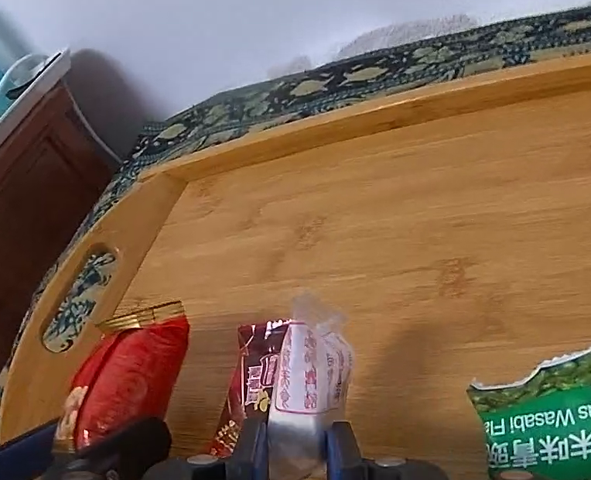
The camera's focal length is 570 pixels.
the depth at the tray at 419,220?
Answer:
26.1 centimetres.
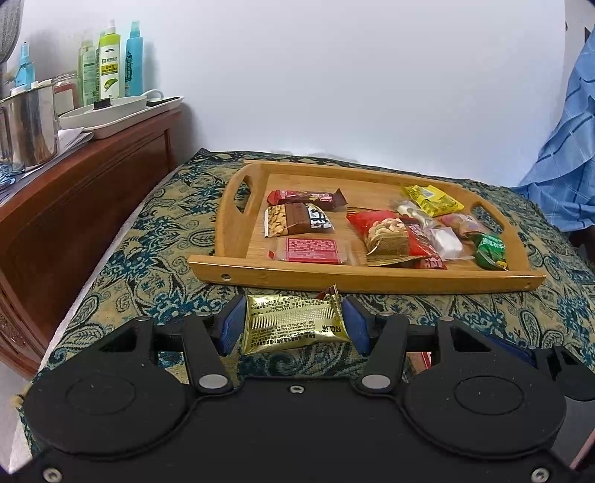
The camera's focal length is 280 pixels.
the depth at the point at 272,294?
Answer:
22.5 centimetres.
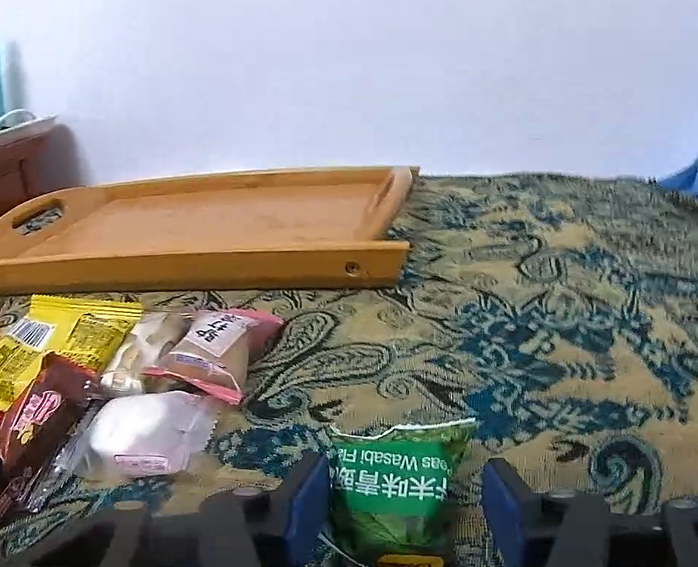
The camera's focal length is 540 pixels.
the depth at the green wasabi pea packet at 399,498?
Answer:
15.1 centimetres.
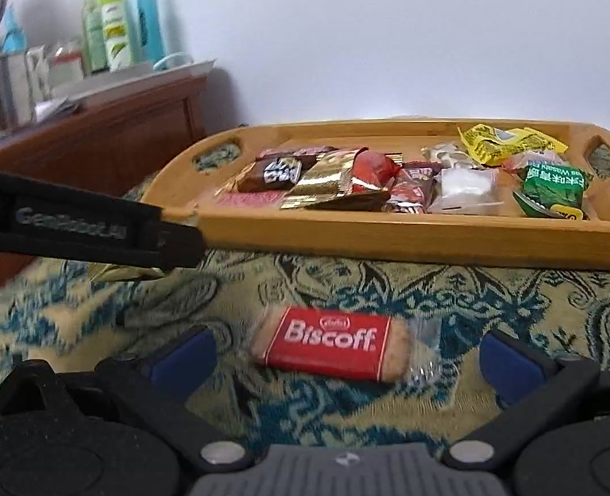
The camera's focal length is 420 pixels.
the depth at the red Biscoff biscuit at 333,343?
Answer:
17.1 centimetres.
